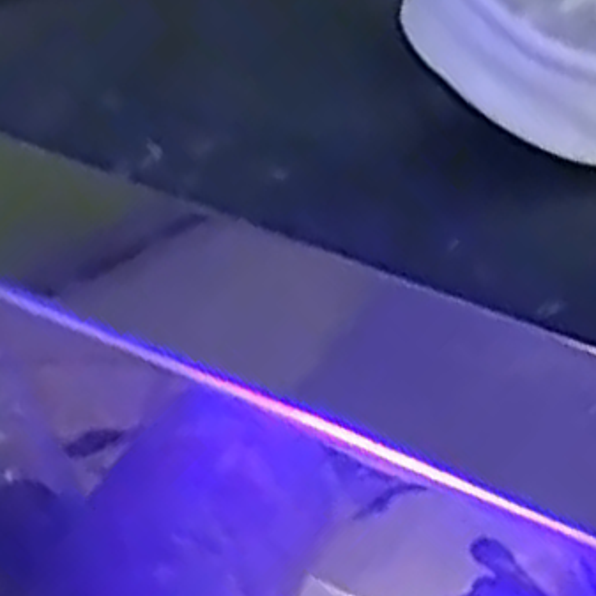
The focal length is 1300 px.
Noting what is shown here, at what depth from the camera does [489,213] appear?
294mm

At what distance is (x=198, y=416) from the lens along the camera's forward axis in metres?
0.473

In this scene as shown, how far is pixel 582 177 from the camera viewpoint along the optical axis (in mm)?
288

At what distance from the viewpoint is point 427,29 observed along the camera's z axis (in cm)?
30.4
